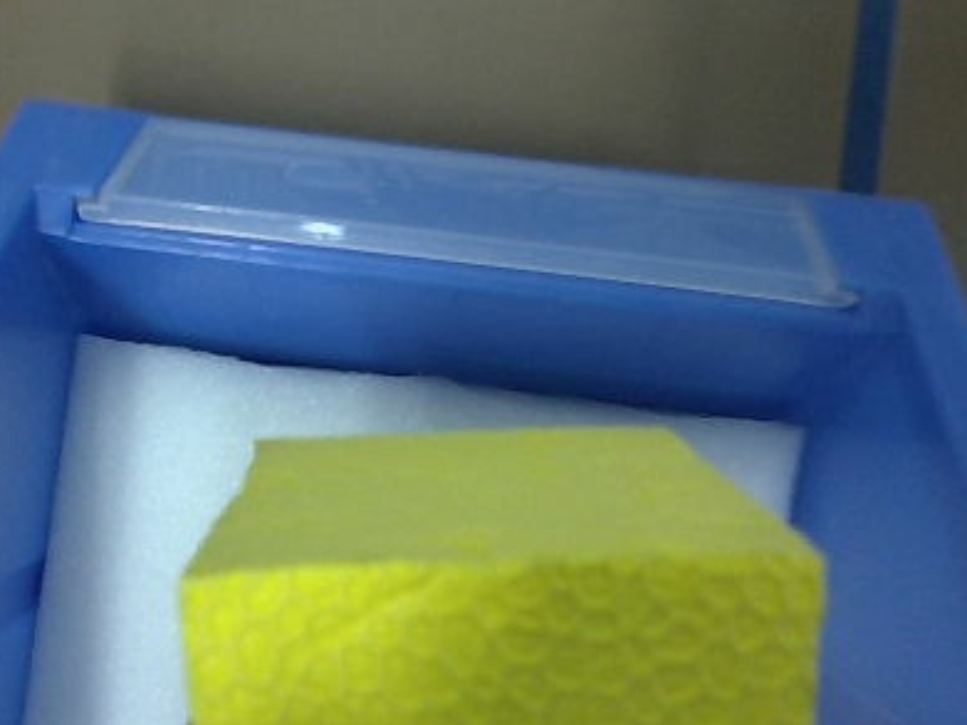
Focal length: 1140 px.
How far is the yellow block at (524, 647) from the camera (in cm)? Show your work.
True size ≈ 6.3 cm
Edge pixels: (186, 647), (817, 647)
Size in pixels = 817 − 186 = 631 px
Depth = focal length × true size ÷ size in pixels = 1140 × 6.3 ÷ 631 = 11.4 cm
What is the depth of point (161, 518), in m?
0.271
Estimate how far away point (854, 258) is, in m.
0.249
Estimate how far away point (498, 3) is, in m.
0.317
